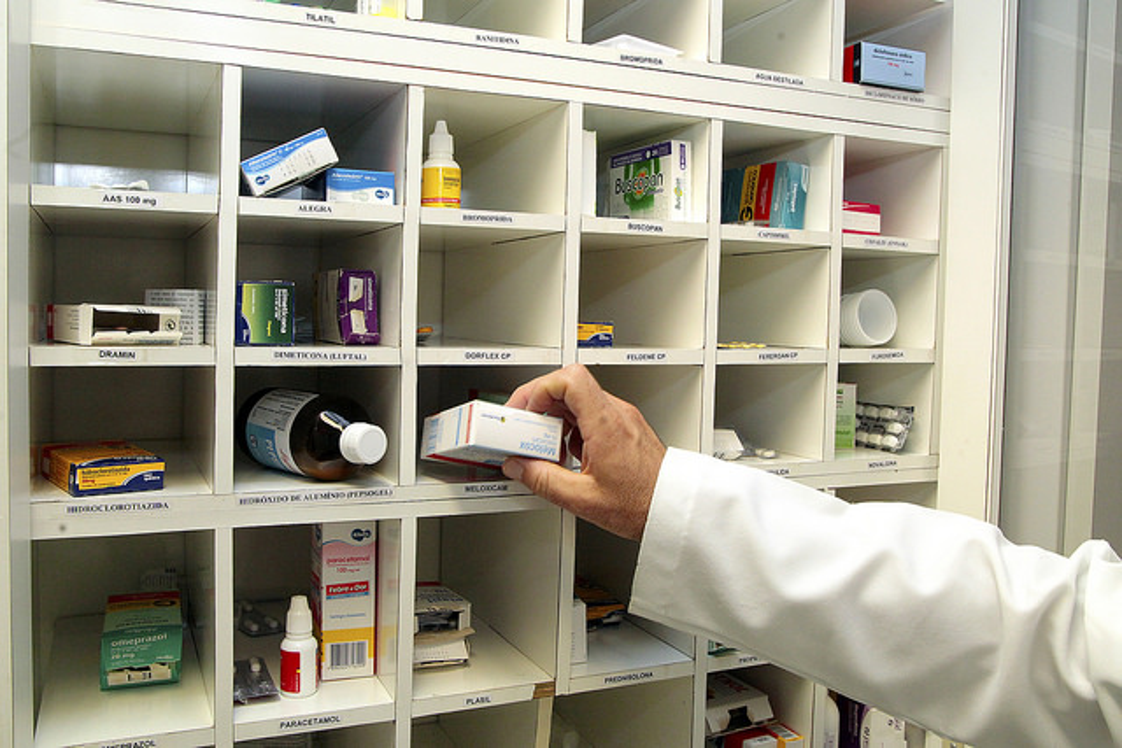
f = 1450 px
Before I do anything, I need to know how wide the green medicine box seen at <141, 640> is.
6.7 centimeters
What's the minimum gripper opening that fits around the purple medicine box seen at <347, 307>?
5.0 centimeters
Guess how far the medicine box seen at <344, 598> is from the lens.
119.7 centimeters
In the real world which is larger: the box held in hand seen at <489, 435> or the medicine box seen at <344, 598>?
The medicine box
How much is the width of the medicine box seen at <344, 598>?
5.4 centimeters
